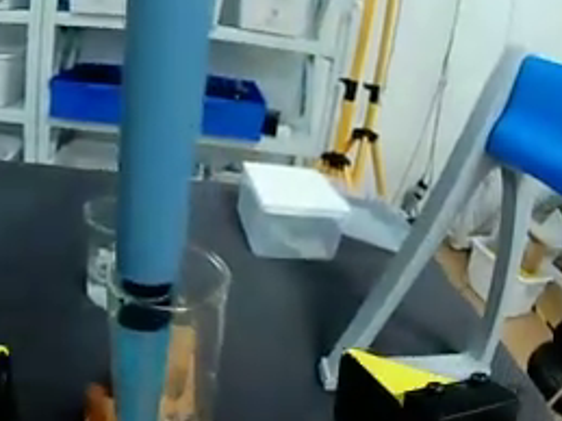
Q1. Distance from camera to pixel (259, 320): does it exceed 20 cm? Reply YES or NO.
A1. YES

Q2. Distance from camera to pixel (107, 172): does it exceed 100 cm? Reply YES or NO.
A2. NO

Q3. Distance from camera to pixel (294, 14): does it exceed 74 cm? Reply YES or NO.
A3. YES

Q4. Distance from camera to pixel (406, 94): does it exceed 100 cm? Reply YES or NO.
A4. YES

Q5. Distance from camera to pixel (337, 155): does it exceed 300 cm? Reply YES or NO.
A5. NO

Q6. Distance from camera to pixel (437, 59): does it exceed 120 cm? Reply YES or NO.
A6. YES

